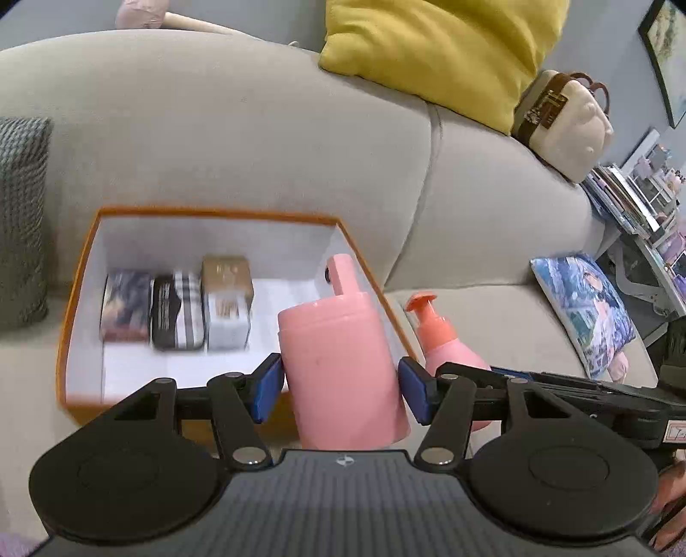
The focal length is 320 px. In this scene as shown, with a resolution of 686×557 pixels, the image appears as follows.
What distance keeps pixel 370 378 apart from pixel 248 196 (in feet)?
1.014

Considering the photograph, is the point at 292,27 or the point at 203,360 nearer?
the point at 203,360

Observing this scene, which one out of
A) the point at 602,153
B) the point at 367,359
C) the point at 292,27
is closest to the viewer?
the point at 367,359

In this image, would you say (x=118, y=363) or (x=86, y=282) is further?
(x=118, y=363)

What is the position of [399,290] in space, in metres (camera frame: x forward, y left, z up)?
(0.550, -0.094, -0.012)

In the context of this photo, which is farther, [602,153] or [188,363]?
[602,153]

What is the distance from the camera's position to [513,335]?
1.842 ft

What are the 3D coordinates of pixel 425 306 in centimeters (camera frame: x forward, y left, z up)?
(21.9, -5.6, -1.6)

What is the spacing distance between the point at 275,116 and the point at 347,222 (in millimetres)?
178

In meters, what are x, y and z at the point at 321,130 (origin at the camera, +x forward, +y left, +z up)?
(0.363, 0.029, 0.190)

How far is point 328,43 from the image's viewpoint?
1.107ft

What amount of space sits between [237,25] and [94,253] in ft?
1.287

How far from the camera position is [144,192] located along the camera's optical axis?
12.00 inches

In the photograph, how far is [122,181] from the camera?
0.285 m

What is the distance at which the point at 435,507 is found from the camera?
4.5cm

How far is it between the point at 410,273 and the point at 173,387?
1.671 feet

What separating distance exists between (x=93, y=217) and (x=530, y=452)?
1.406 feet

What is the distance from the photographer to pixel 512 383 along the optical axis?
8.9cm

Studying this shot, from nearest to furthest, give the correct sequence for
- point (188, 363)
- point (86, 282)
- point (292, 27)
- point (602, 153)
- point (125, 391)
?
point (86, 282) → point (125, 391) → point (188, 363) → point (292, 27) → point (602, 153)

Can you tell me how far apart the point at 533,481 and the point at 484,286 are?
65.0cm

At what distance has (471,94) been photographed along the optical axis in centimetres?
42.6

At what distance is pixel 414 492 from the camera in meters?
0.050

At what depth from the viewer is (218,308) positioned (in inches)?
12.64
